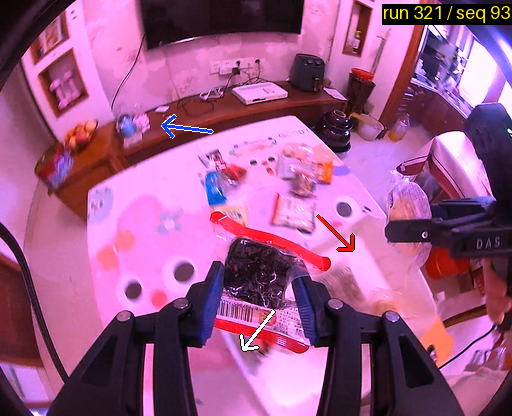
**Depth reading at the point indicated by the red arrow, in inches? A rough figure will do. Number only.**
14

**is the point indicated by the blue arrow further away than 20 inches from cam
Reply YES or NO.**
YES

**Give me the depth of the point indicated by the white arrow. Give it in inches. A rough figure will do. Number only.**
9

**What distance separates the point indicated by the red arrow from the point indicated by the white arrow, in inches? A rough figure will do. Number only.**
10

